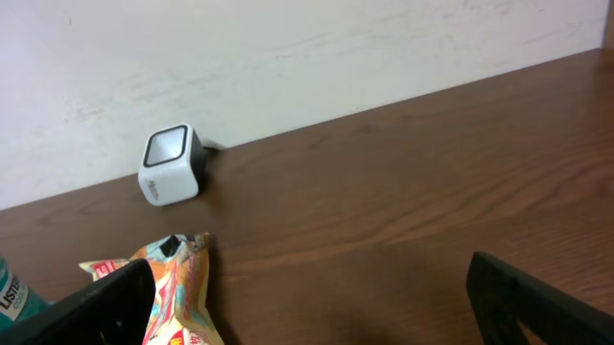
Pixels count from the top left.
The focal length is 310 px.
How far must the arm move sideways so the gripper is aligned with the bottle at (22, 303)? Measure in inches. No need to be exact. left 10
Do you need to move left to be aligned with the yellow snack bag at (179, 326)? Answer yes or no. Yes
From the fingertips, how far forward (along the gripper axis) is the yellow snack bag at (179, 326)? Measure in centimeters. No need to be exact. 8
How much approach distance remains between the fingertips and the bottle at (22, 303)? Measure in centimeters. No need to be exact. 13
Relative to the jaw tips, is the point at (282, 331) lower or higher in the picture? Lower
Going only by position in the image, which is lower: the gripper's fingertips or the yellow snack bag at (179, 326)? The yellow snack bag at (179, 326)
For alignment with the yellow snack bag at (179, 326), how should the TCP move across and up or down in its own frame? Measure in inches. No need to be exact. left 4, down 5
